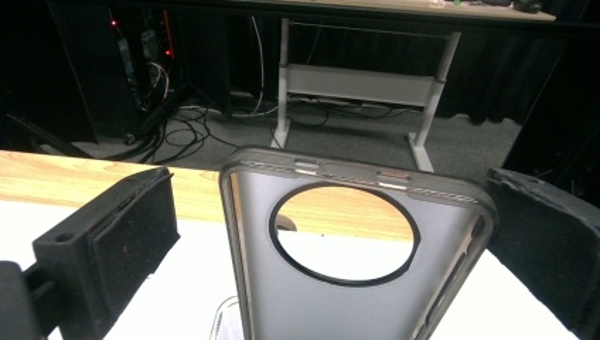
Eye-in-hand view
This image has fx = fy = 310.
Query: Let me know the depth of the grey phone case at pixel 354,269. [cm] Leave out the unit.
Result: 26
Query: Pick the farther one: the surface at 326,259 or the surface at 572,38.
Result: surface at 572,38
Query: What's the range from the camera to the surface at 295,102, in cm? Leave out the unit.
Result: 209
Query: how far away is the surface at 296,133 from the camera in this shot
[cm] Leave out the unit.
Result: 178
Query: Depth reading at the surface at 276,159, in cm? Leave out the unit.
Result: 8
